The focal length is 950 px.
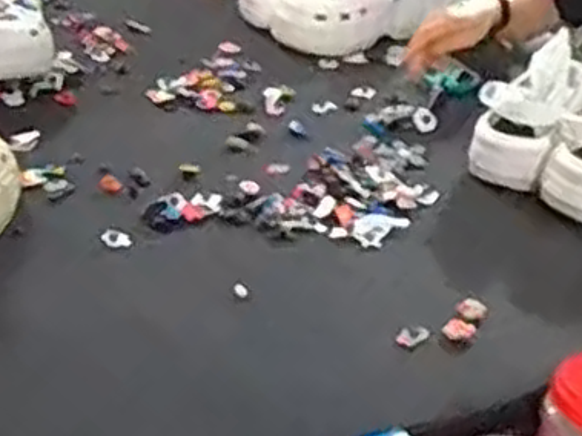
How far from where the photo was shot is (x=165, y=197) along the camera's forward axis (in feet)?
3.352

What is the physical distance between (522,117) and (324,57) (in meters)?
0.389

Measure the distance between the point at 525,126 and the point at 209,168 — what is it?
1.153 feet

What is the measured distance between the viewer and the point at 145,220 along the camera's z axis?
100.6 cm

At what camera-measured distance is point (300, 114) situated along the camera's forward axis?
1.241 metres

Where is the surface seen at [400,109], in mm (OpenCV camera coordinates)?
(138, -139, 1264)

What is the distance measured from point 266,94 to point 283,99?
2.7 cm

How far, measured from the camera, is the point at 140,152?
3.689 ft

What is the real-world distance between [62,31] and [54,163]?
0.414 m

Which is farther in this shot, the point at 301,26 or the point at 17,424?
the point at 301,26

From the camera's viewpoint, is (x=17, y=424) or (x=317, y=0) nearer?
(x=17, y=424)

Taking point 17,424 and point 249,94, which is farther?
point 249,94

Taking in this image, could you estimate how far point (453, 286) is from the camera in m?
0.954

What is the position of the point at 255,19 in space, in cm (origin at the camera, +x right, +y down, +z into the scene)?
(-5.6, -30.5, 148.1)

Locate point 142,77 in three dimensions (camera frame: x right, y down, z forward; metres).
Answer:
(-0.204, -0.193, 1.297)

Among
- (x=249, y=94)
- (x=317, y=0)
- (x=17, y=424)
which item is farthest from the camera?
(x=317, y=0)

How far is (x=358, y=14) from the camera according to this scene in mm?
1396

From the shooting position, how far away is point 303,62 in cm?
141.4

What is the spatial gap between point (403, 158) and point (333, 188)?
11.7cm

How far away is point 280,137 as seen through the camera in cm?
119.1

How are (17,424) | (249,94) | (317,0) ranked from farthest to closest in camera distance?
(317,0), (249,94), (17,424)

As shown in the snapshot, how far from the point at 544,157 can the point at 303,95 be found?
13.90 inches

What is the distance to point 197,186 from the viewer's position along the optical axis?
42.27 inches
